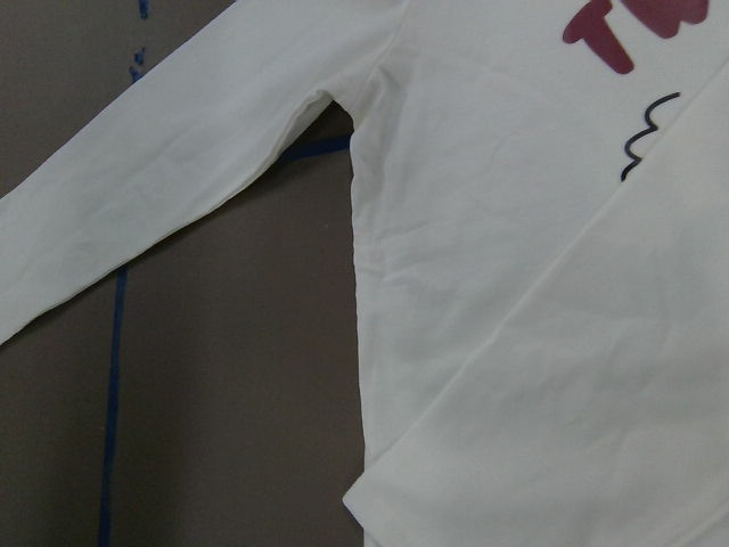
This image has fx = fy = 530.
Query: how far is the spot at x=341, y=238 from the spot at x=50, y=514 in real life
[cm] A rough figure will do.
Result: Straight line: 29 centimeters.
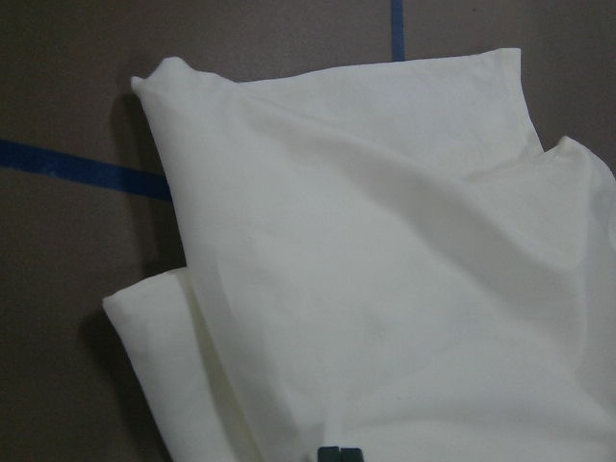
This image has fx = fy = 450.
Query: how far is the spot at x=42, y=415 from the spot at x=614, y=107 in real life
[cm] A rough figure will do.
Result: Straight line: 48 centimeters.
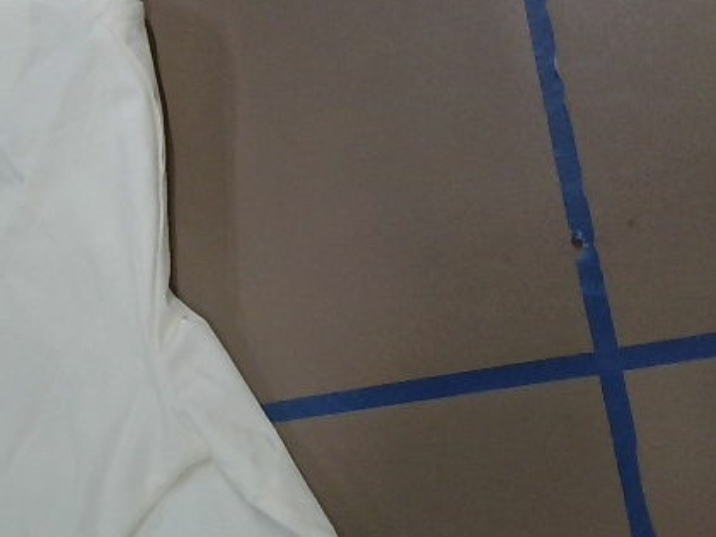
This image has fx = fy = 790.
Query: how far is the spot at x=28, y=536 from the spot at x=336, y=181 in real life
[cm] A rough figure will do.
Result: Straight line: 24 centimeters.
